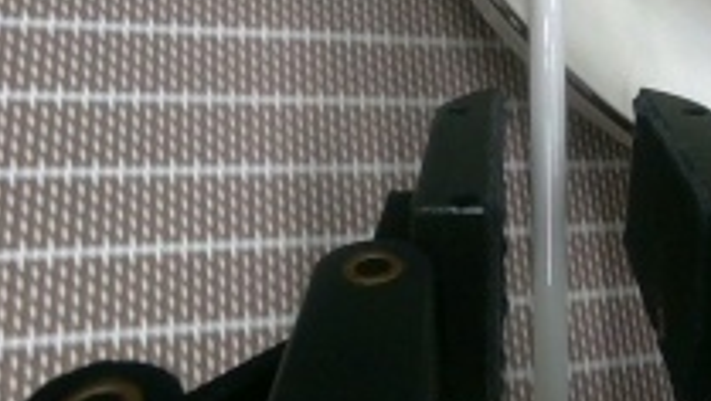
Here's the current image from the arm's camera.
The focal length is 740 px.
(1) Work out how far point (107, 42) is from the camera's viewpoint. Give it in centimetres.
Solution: 13.2 cm
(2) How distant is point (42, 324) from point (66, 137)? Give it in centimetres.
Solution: 2.9 cm
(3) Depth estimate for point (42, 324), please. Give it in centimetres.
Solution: 12.2 cm
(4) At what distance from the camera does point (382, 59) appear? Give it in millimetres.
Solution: 140 mm
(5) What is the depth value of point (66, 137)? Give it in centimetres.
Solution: 12.8 cm
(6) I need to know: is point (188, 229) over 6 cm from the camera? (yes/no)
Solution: yes
